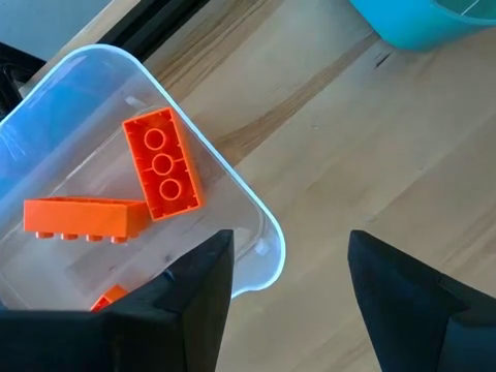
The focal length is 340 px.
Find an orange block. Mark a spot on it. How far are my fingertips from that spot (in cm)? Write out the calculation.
Where the fingertips would meet: pixel (297, 247), depth ≈ 11.0 cm
Orange block: pixel (65, 216), depth ≈ 19.7 cm
Ahead = object depth - fingertip depth = 19.7 - 11.0 = 8.7 cm
Right of the fingertips ≈ -13.0 cm
Down from the fingertips ≈ -0.3 cm
Straight-line distance = √(ahead² + right² + down²) = √(8.7² + (-13.0)² + (-0.3)²) = 15.6 cm
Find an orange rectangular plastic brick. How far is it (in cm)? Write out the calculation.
Position in the image: (166, 172)
Opposite edges: (148, 114), (180, 213)
Apparent size = √((180 - 148)² + (213 - 114)²) = 104 px
Real size ≈ 6.4 cm
Distance from the camera = focal length × real size / apparent size = 340 × 6.4 / 104 = 20.9 cm
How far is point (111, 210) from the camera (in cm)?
19.5
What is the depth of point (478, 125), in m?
0.219
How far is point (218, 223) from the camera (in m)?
0.230
